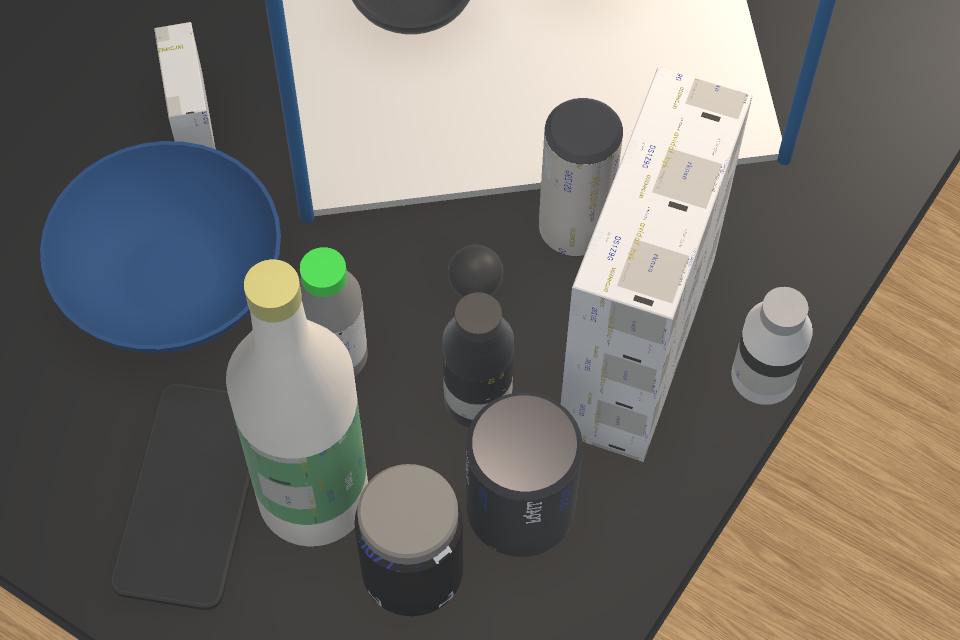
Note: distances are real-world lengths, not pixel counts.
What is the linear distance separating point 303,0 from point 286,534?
445 millimetres

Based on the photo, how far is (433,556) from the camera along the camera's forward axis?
3.799ft

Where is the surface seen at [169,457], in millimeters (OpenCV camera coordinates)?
(-213, 94, 1287)

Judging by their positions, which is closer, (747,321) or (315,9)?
(747,321)

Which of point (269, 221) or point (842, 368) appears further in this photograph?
point (842, 368)

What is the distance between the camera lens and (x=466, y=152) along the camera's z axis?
140.1 cm

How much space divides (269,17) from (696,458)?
420 mm

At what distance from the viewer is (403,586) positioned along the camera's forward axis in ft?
3.892

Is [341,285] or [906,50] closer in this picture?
[341,285]

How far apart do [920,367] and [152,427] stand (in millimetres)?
1256

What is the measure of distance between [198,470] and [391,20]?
39.4 centimetres

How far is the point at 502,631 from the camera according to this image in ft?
4.067

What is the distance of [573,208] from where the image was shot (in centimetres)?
130.6

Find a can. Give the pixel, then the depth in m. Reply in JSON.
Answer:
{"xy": [522, 473], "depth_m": 1.173}

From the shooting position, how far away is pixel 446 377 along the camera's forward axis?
1.264 m

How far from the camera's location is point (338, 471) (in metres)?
1.175

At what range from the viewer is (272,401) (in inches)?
42.76

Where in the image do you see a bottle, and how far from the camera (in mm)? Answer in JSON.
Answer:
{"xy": [296, 413], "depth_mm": 1092}

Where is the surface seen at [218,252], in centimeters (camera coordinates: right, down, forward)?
(-19.0, -4.9, 136.6)
